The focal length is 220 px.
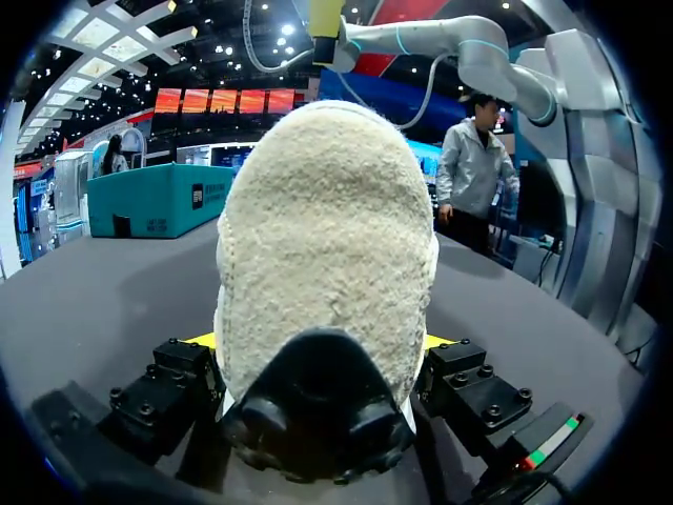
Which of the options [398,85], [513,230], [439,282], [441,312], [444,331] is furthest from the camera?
[398,85]

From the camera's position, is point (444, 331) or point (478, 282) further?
point (478, 282)

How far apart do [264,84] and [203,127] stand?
1816 mm

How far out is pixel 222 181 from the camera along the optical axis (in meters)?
0.558

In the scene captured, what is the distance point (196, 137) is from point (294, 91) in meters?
2.667

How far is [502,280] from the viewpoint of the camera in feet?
0.850

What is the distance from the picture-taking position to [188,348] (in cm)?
6.4

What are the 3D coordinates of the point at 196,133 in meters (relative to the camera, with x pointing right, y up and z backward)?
(-3.279, 2.918, -4.169)

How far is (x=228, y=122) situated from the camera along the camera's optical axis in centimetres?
428.0

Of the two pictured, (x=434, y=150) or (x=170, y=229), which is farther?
(x=434, y=150)

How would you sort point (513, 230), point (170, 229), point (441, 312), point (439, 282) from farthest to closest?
point (513, 230), point (170, 229), point (439, 282), point (441, 312)

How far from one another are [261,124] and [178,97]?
99.12 inches

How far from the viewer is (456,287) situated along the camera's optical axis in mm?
235

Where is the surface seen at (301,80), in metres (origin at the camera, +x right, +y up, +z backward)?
(-0.692, 4.172, -4.209)

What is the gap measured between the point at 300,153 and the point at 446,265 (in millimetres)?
319

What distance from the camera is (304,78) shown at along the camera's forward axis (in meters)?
4.186

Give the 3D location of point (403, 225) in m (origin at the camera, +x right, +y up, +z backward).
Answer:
(0.021, 0.008, -0.061)

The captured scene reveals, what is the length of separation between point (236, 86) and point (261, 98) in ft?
2.552

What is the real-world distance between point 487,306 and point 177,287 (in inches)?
12.93

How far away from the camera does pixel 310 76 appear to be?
4.174 m

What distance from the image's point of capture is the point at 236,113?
4237 mm

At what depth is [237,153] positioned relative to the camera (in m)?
4.574
